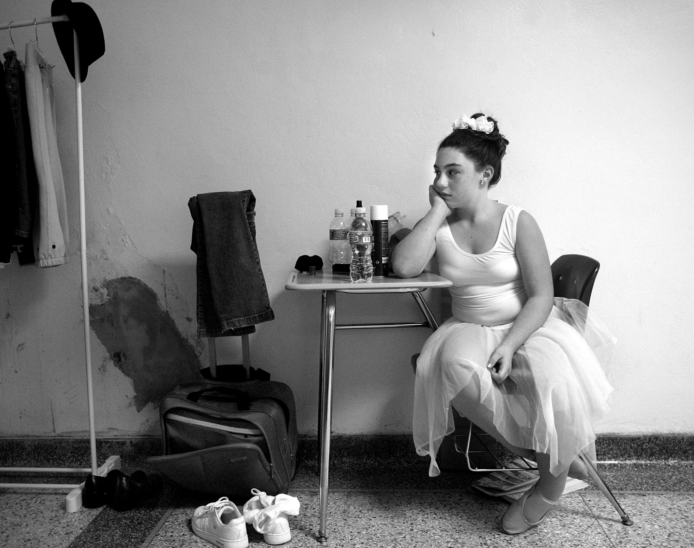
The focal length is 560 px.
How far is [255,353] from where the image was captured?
2.26 m

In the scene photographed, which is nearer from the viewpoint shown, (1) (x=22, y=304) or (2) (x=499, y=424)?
(2) (x=499, y=424)

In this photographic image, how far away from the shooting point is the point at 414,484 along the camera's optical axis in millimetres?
2082

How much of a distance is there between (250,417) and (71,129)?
133 centimetres

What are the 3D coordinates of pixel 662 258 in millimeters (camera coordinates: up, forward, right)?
(59, 2152, 1210)

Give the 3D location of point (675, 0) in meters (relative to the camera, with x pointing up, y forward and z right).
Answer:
(1.00, 2.03, 1.19)

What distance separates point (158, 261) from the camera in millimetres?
2239

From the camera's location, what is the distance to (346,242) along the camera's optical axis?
206 centimetres

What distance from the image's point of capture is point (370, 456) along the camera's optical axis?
7.35 feet

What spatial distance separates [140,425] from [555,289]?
1.71 m

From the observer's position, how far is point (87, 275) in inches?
82.9

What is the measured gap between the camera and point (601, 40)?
6.75 feet

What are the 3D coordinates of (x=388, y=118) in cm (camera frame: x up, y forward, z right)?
(59, 212, 16)

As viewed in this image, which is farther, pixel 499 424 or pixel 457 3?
pixel 457 3

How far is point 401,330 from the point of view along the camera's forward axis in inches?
88.1

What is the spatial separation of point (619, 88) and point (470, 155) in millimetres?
733

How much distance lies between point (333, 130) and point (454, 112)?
0.46 metres

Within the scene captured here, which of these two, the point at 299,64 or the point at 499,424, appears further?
the point at 299,64

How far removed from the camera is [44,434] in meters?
2.34

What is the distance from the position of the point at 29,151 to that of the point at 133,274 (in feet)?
1.91

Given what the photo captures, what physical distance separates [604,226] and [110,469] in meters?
2.09
